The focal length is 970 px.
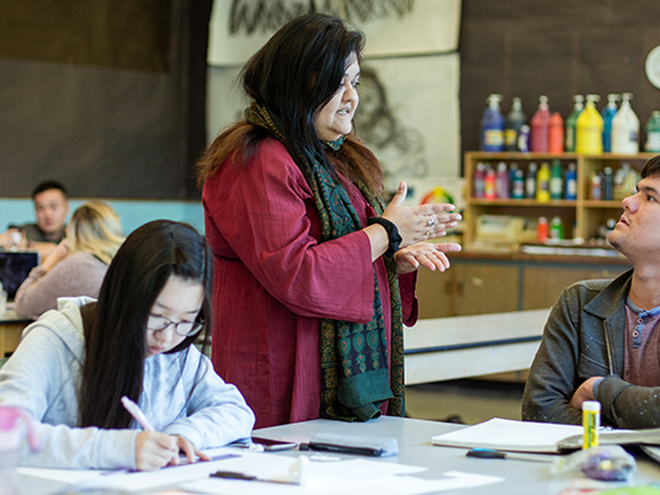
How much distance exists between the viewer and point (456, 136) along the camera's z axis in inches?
267

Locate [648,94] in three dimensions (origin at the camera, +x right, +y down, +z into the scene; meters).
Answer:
(2.01, -0.97, 6.09)

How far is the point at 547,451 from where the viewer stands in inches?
63.4

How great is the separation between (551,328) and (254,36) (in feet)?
19.6

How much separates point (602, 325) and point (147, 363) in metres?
0.95

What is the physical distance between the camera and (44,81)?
278 inches

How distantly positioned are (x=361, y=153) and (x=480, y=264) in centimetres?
404

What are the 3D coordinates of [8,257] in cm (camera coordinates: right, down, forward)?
(-142, 5, 436)

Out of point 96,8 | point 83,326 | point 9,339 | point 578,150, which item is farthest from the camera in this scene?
point 96,8

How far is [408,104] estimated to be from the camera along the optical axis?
22.8 ft

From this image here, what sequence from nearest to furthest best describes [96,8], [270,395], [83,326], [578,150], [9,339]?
[83,326], [270,395], [9,339], [578,150], [96,8]

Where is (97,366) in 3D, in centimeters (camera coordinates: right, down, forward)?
(-38, 19, 159)

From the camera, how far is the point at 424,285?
6.42 metres

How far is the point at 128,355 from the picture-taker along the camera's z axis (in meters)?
1.57

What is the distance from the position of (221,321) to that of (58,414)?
471 mm

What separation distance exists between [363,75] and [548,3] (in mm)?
1439

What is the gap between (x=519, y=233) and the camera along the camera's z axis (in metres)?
6.47

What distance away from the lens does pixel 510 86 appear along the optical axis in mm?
6562

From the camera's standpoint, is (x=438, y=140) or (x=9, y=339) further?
(x=438, y=140)

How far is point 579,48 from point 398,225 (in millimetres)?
4693

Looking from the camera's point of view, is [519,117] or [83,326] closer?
[83,326]

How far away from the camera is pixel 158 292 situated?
1.55m

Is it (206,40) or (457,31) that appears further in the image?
(206,40)
